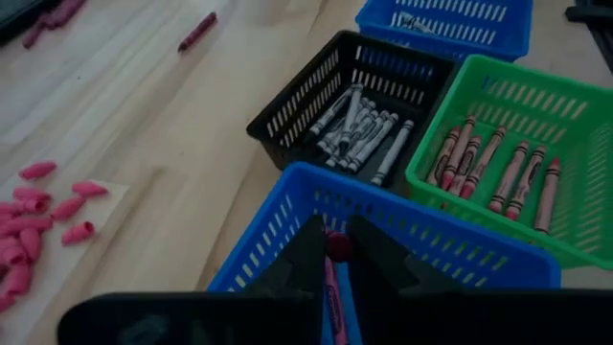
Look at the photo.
the surface at (25, 294) observed depth - 21.1 cm.
the black basket at (288, 115) observed depth - 25.3 cm.
the green basket at (575, 126) depth from viewpoint - 24.5 cm.
